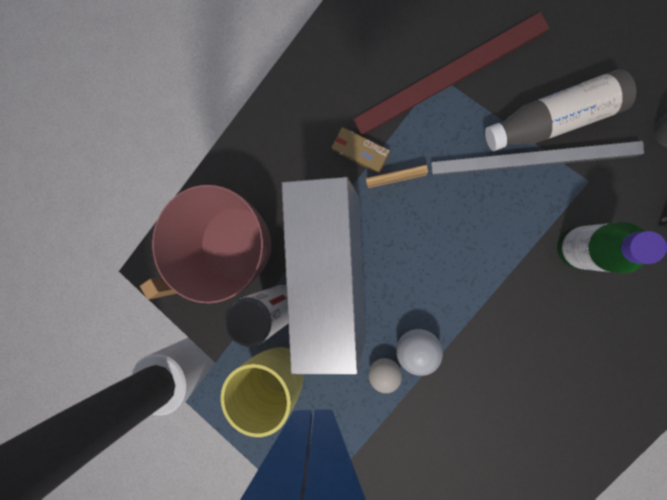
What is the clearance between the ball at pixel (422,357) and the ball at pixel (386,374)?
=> 0.6 cm
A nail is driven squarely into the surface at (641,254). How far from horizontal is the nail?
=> 90°
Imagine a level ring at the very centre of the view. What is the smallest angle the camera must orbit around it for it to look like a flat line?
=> 81°
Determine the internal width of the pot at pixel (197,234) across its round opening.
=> 13.9 cm
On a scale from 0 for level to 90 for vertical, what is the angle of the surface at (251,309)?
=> 0°
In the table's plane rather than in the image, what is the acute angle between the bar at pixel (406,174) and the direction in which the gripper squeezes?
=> 9°
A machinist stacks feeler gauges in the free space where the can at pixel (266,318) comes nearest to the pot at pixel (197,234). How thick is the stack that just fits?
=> 1.1 cm
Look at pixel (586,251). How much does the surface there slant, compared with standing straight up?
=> 0°
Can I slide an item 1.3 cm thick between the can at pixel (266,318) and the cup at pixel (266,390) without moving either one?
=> Yep
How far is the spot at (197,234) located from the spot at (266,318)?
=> 20.8 cm
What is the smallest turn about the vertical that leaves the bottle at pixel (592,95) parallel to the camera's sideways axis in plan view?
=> 19°
